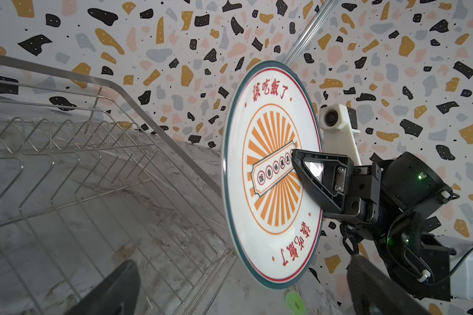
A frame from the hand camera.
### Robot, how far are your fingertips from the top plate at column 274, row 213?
I'd put it at 4.0in.

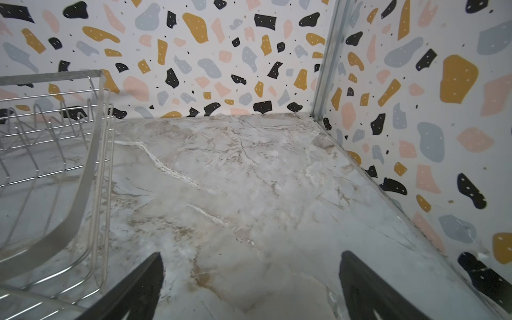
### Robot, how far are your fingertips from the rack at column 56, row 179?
I'd put it at 14.4in.

